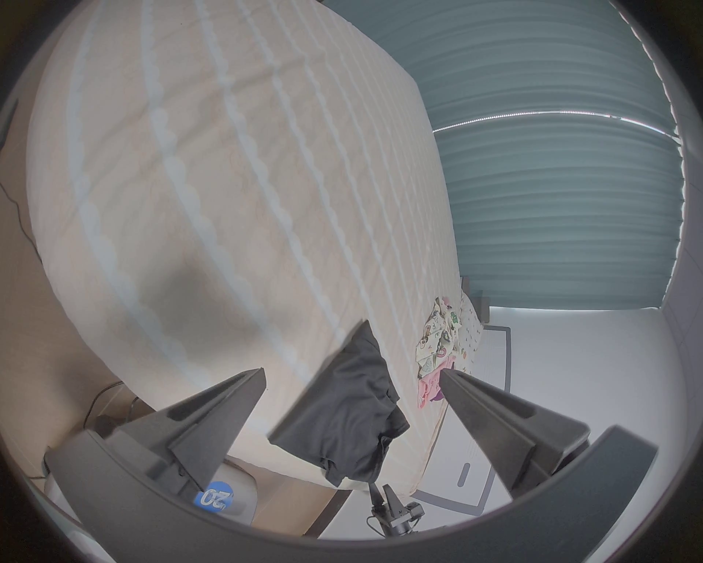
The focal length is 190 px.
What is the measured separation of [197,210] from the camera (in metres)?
0.121

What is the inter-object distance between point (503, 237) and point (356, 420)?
5.823 ft

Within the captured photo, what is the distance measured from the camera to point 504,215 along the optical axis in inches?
48.26

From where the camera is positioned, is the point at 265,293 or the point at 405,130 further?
the point at 405,130

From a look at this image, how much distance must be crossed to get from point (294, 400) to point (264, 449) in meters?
0.070

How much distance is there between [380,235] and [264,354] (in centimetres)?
27.8

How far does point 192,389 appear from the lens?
0.115 meters

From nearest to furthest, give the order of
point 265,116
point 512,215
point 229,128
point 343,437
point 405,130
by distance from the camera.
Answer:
1. point 229,128
2. point 265,116
3. point 343,437
4. point 405,130
5. point 512,215

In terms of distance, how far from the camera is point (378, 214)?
345 millimetres

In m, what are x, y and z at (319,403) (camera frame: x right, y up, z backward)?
(-0.037, -0.145, -0.204)

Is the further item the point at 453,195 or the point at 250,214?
the point at 453,195

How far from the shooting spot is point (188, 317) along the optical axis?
11.8 cm

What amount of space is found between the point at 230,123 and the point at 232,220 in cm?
10.0

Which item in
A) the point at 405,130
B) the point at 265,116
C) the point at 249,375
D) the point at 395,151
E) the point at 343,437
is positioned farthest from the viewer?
the point at 405,130

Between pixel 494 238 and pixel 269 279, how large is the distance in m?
1.816

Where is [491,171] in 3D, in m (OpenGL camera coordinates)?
(1.053, 0.827, -1.097)

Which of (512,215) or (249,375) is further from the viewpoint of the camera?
(512,215)

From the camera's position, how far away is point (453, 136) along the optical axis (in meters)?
1.091

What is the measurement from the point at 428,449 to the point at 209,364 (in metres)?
1.355

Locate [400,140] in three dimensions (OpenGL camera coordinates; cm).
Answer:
(14.0, 39.8, -45.2)

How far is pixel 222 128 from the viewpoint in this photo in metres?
0.124

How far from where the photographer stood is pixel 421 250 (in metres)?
0.559

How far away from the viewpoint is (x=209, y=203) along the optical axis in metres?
0.128
